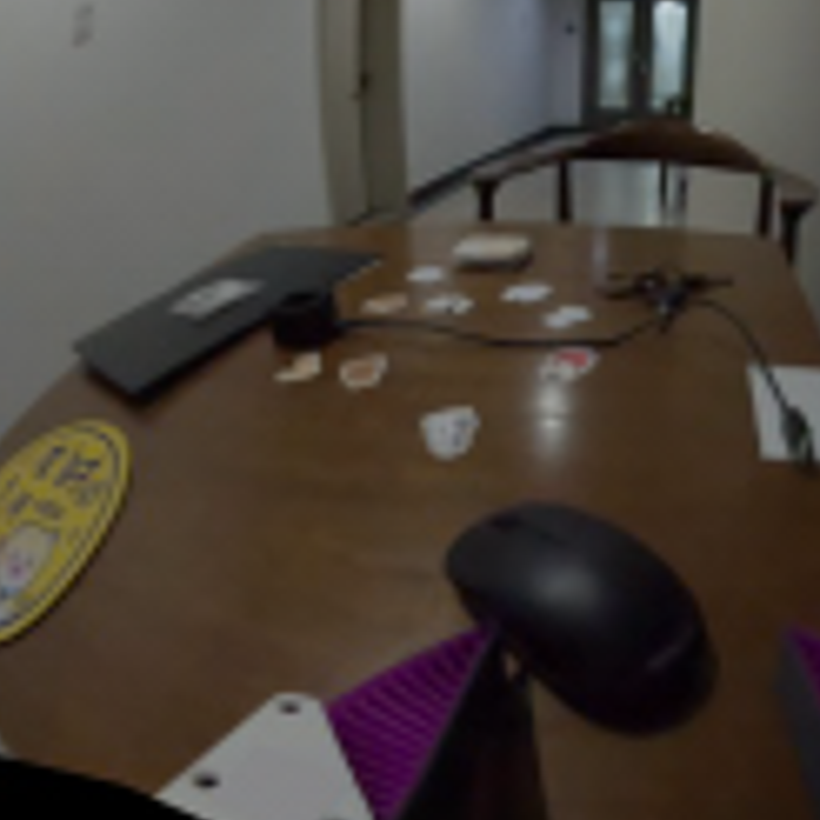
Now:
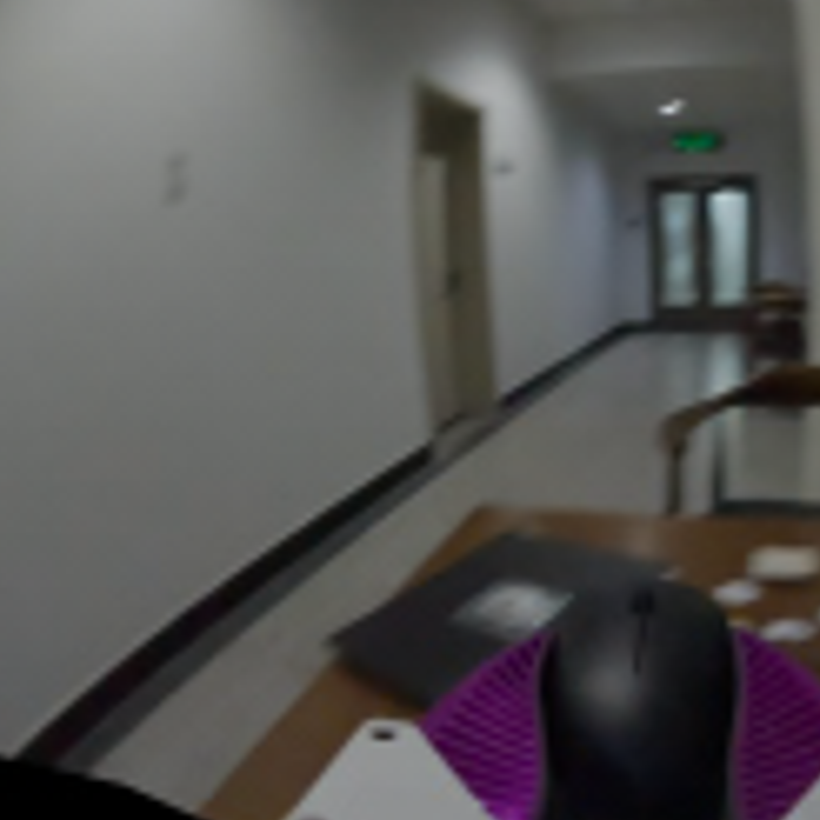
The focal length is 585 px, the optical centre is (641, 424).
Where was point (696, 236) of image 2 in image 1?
[635, 43]
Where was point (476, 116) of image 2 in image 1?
out of view
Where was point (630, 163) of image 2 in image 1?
out of view
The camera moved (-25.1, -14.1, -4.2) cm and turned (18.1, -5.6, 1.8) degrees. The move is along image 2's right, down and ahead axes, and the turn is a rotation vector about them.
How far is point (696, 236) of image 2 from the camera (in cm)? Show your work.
Match in image 1: (635, 43)
Lens distortion: too large to triangulate
Depth ≈ 675.2 cm
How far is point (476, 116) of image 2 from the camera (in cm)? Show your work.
Match in image 1: out of view, so can't triangulate
Depth ≈ 316.9 cm
